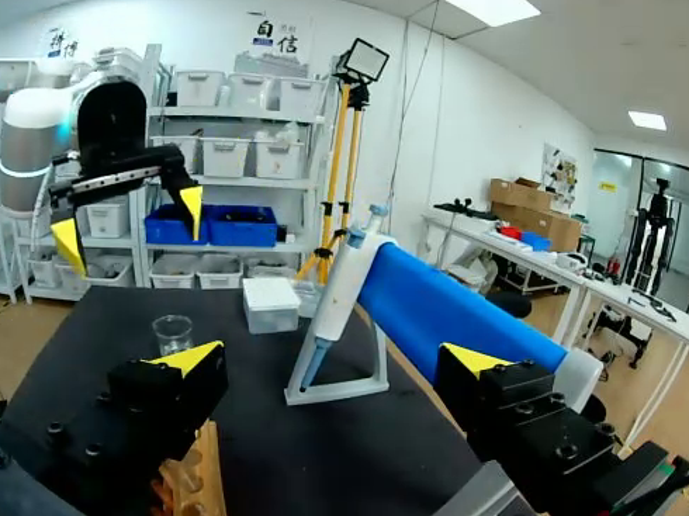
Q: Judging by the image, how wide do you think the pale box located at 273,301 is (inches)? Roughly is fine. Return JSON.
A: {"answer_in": 4}
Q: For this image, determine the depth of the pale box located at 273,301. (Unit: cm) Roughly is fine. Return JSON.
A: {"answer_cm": 57}
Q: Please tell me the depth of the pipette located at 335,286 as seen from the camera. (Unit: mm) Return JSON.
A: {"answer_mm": 286}
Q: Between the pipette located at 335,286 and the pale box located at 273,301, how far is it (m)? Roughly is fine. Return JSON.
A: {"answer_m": 0.32}
